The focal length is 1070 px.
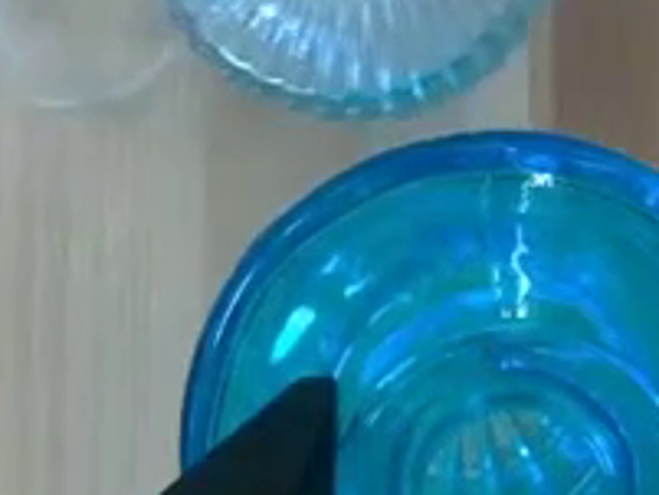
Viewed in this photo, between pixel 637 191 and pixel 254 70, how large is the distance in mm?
56

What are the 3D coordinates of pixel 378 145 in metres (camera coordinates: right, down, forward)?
(0.011, -0.022, 0.230)

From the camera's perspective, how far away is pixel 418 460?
0.334 ft

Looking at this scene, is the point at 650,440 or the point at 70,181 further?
the point at 70,181

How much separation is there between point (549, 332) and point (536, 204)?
14 millimetres

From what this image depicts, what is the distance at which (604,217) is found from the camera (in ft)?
0.356

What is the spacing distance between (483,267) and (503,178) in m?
0.010

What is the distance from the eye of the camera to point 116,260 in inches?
9.26

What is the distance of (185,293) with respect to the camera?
23.5 cm

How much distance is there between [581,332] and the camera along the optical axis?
10.4 centimetres

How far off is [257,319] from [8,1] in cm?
14.7

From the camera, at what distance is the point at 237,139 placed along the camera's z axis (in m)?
0.232

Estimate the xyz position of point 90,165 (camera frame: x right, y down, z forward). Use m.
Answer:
(-0.051, -0.018, 0.234)

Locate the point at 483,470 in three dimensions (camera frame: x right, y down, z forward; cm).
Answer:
(1.5, 2.1, 10.1)

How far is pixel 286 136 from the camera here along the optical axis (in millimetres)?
232

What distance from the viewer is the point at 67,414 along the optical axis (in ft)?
0.779

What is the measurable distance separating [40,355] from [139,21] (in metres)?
0.075

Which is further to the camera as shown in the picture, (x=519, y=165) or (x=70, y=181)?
(x=70, y=181)

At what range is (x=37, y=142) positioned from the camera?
0.770 feet

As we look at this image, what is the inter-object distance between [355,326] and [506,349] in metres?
0.016
